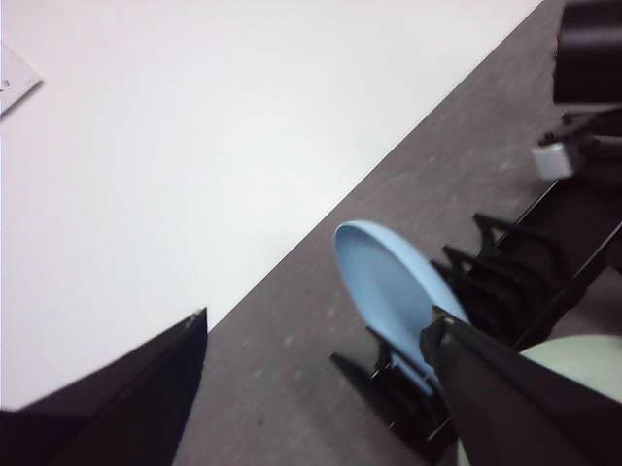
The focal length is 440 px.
- The gripper tips — how far from the blue plate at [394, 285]?
- ~344 millimetres
